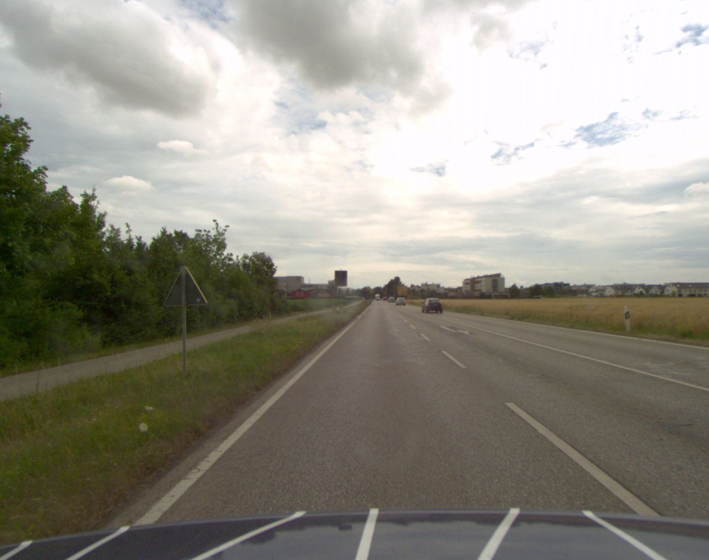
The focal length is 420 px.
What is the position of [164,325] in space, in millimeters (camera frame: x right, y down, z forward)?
(-8459, 2111, 19046)

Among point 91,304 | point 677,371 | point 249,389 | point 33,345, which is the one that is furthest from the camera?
point 91,304

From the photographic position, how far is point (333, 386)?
7922mm

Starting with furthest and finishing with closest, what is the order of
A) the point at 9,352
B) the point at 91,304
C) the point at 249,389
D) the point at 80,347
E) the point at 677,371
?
the point at 91,304, the point at 80,347, the point at 9,352, the point at 677,371, the point at 249,389

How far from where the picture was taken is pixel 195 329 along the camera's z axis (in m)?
22.3

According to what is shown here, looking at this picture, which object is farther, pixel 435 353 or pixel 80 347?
pixel 80 347

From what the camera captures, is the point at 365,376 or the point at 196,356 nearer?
the point at 365,376

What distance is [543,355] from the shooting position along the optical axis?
10.9 meters

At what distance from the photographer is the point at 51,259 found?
14.2 meters

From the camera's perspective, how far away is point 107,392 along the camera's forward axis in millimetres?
7486

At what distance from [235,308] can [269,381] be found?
21.6 meters

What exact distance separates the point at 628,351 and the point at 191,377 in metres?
11.0

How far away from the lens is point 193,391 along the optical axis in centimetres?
686

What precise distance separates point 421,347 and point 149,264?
13.7 metres

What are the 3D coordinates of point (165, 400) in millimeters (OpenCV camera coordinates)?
(-2890, 1888, 6498)

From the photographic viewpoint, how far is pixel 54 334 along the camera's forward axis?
12.7 metres

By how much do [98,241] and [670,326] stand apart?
2225cm

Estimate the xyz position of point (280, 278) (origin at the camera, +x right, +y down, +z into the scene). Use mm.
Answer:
(-7716, -57, 44902)

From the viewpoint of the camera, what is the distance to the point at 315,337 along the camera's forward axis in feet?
51.9

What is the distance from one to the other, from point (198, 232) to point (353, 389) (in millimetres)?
24856

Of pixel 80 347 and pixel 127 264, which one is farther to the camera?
pixel 127 264

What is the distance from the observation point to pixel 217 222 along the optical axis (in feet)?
98.9

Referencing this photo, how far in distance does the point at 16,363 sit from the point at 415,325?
1765 cm
